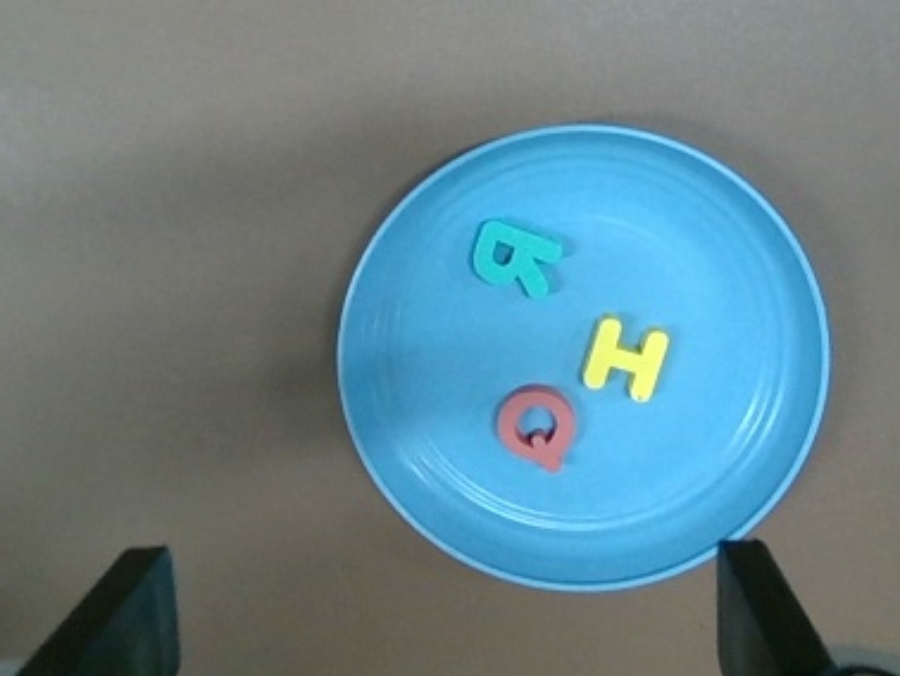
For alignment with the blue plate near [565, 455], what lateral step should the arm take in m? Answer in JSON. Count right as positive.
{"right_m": 0.037}
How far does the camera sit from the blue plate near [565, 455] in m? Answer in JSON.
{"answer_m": 0.394}
